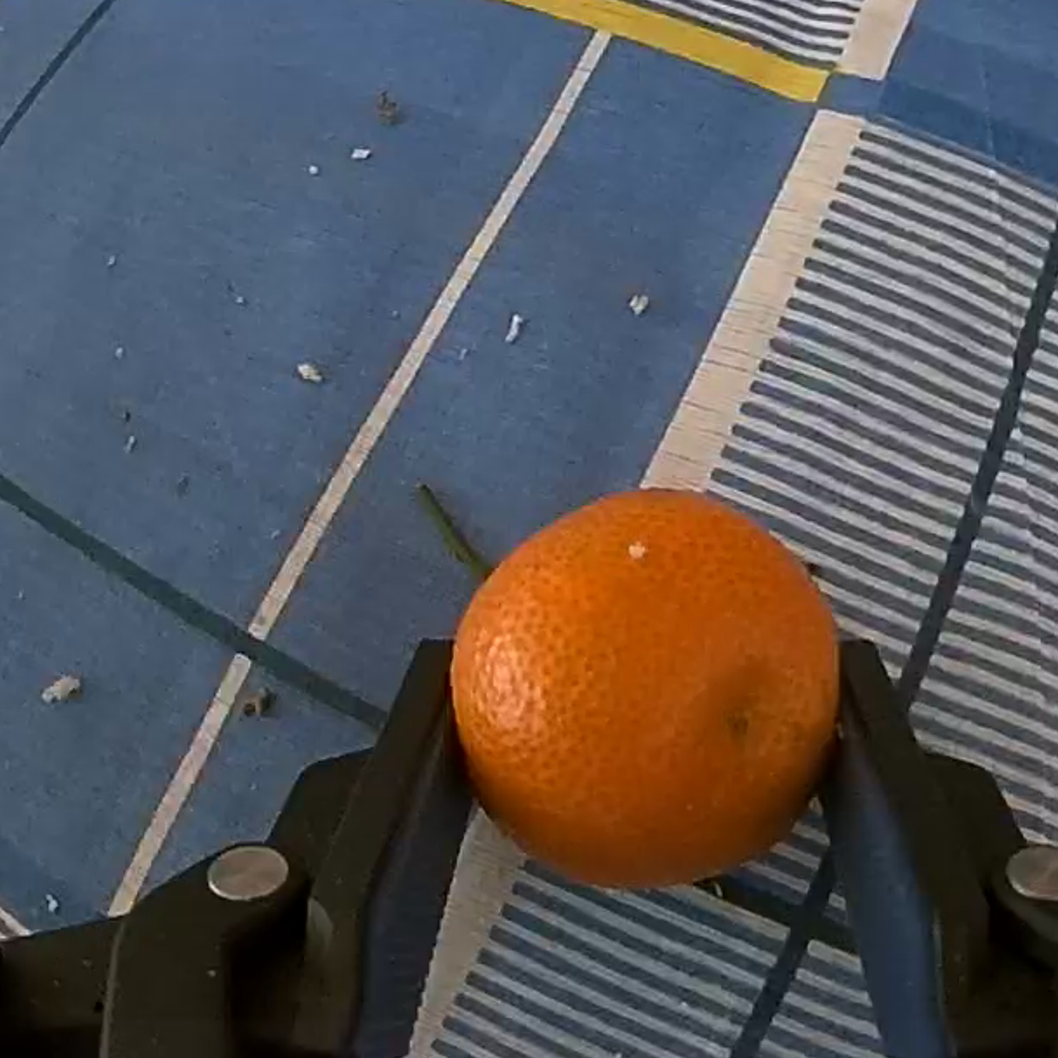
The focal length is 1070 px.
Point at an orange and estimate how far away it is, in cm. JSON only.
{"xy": [650, 657], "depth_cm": 9.6}
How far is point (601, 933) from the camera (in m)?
0.113
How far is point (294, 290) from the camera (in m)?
0.150
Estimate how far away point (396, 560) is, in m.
0.133
